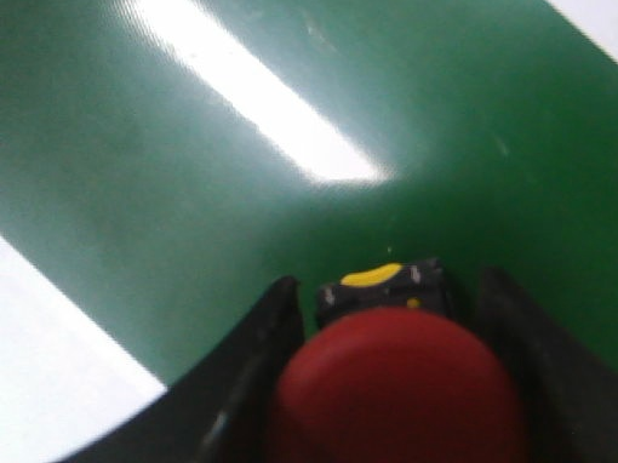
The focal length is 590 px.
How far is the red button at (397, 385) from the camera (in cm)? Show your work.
True size ~ 3.5 cm
Edges: (278, 385), (511, 385)
Size in the image = 511 - 278 = 233 px
Depth = focal length * true size / size in the image = 590 * 3.5 / 233 = 8.9 cm
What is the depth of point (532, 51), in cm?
16.9
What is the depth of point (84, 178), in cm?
16.5
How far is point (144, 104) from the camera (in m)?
0.17
